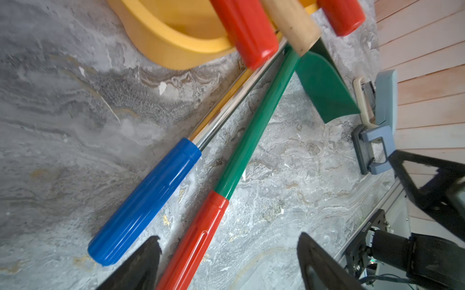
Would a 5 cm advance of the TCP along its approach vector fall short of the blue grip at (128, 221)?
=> no
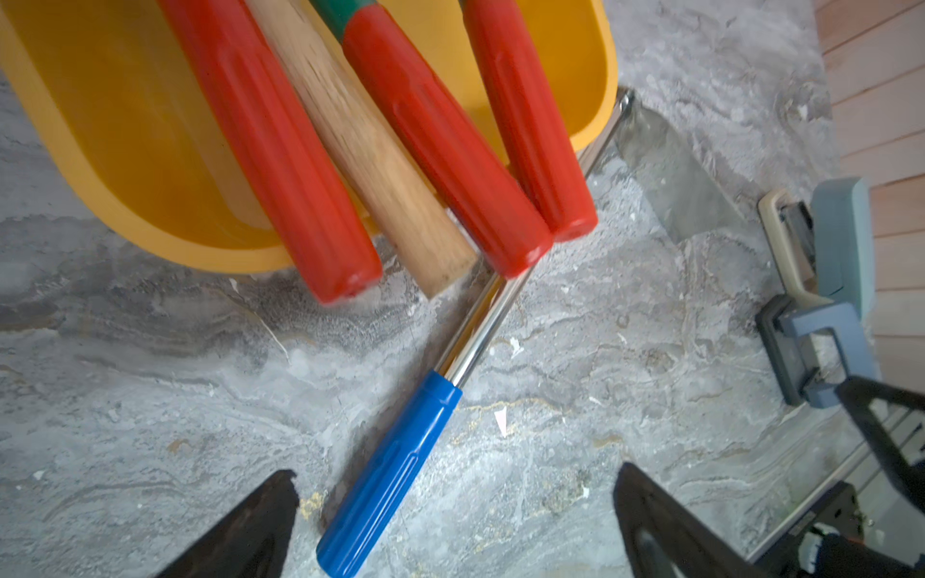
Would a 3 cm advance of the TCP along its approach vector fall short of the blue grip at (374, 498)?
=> yes
